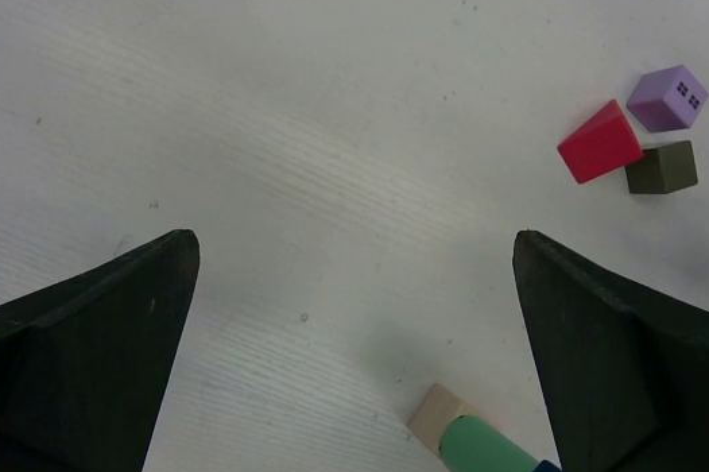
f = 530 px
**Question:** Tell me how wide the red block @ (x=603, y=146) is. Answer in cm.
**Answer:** 4.1

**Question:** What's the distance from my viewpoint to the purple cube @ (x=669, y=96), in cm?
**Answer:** 31.9

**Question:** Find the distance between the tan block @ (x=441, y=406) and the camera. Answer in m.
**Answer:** 0.273

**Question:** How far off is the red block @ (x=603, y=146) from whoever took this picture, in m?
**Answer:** 0.314

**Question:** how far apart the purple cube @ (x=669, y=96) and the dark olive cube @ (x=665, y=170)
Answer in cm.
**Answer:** 4.6

